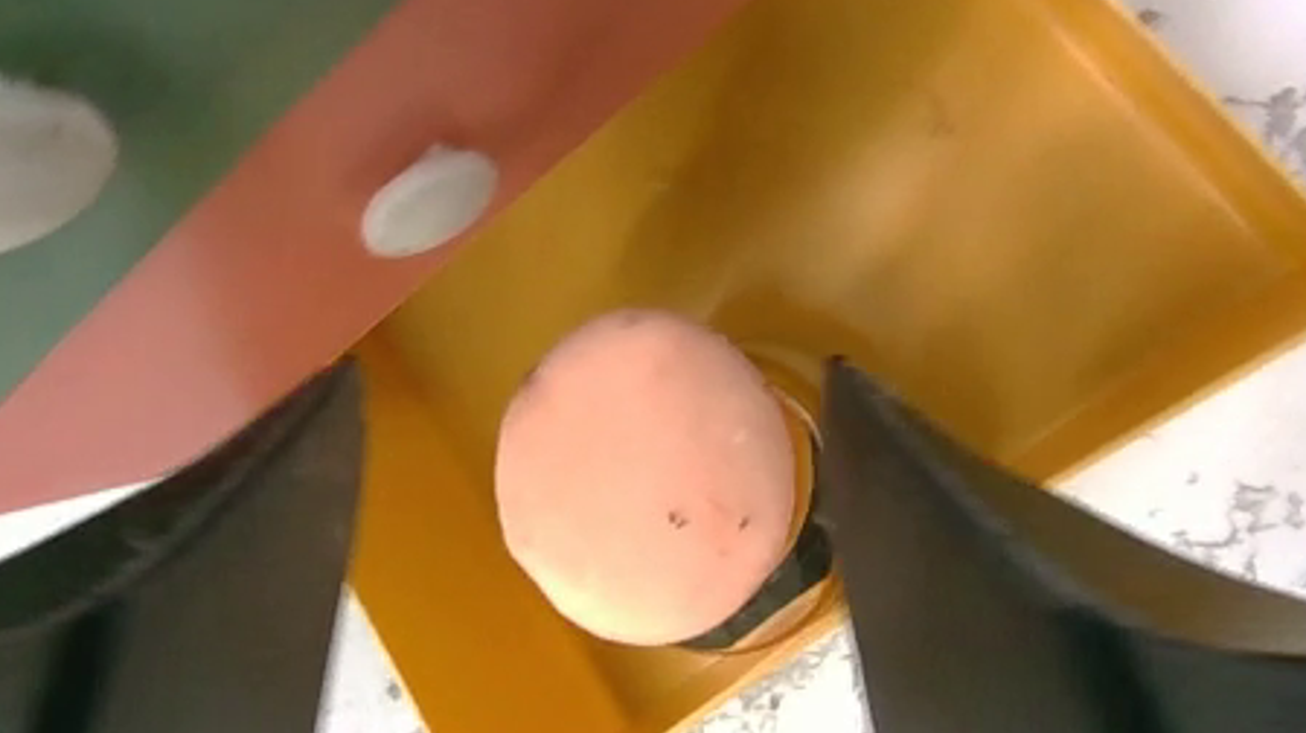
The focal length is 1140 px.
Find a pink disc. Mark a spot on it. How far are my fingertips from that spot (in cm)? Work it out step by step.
Where the fingertips would meet: at (590, 394), depth ≈ 14.9 cm
Pink disc: at (647, 472), depth ≈ 20.2 cm
Ahead = object depth - fingertip depth = 20.2 - 14.9 = 5.3 cm
Right of the fingertips ≈ 0.9 cm
Down from the fingertips ≈ 2.1 cm
Distance = √(ahead² + right² + down²) = √(5.3² + 0.9² + 2.1²) = 5.8 cm
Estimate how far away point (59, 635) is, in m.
0.07
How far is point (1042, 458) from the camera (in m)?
0.21
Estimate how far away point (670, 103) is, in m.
0.27
